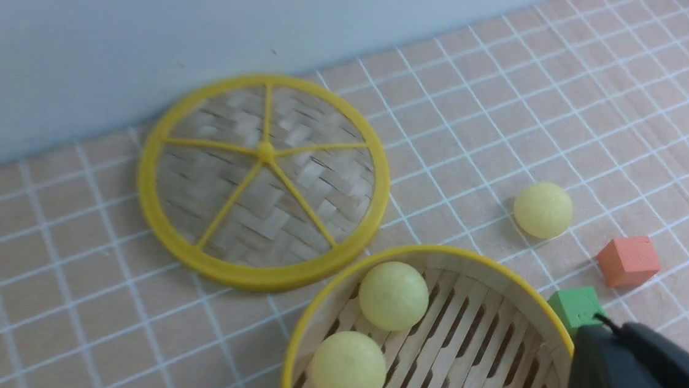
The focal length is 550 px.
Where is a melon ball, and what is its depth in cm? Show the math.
Location: (394, 289)
Edge pixels: (358, 296), (428, 296)
Size in the image = 428 - 358 = 70 px
True size ≈ 5.4 cm
Distance from the camera = focal length × true size / size in the image = 550 × 5.4 / 70 = 42.4 cm
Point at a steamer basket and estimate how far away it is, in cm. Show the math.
Location: (265, 177)
Edge pixels: (144, 148), (382, 215)
Size in the image = √((382 - 144)² + (215 - 148)²) = 247 px
True size ≈ 21.8 cm
Distance from the camera = focal length × true size / size in the image = 550 × 21.8 / 247 = 48.5 cm
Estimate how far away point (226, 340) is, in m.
0.445
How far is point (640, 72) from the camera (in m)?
0.653
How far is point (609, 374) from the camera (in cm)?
9.5
